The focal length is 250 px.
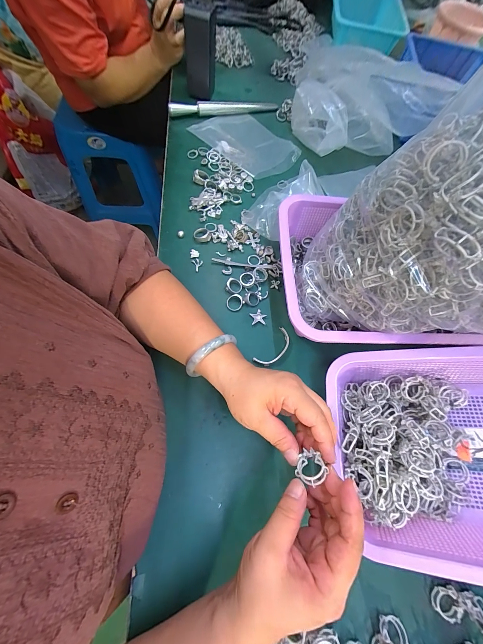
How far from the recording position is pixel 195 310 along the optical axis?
0.300 m

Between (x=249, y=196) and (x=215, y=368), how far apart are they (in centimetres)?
34.8

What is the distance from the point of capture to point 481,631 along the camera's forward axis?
263mm

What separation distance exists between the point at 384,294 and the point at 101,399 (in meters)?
0.280

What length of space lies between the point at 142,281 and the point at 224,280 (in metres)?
0.132

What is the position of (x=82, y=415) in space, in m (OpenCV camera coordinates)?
(-0.116, 0.069, 0.184)

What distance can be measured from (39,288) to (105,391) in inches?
3.53

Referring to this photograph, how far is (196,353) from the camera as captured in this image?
271 mm

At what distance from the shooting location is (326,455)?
0.222 m

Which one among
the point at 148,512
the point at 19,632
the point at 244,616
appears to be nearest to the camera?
the point at 19,632

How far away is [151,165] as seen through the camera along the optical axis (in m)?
0.941

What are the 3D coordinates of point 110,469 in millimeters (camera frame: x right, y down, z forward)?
(-104, 117, 200)

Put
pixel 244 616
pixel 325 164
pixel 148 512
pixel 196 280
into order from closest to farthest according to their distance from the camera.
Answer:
pixel 244 616 → pixel 148 512 → pixel 196 280 → pixel 325 164

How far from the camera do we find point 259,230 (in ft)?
1.388

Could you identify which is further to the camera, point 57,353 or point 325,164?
point 325,164

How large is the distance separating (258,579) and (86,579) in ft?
0.388

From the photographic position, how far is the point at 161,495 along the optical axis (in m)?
0.278

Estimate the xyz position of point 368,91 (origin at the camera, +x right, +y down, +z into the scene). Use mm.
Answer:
(249, -452, 493)

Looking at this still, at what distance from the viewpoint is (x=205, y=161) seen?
47.3 cm

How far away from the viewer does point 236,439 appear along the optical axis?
0.311m

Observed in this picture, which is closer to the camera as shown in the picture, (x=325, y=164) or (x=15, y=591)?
(x=15, y=591)

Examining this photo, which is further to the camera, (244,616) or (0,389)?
(244,616)

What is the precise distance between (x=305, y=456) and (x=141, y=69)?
0.839 metres
